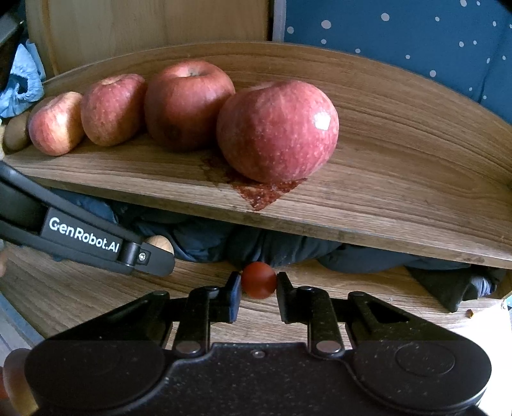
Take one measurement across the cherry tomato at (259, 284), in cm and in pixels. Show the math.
Real size ≈ 2.5 cm
Edges: (259, 261), (259, 299)
Apparent size = 299 - 261 = 38 px
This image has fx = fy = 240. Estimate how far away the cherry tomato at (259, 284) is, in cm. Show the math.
Depth = focal length · real size / apparent size = 240 · 2.5 / 38 = 15.8 cm
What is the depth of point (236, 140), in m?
0.116
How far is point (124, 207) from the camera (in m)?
0.164
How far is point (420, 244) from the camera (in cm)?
11.7
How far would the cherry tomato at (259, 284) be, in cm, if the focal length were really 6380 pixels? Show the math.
Depth = focal length · real size / apparent size = 6380 · 2.5 / 38 = 419.7 cm
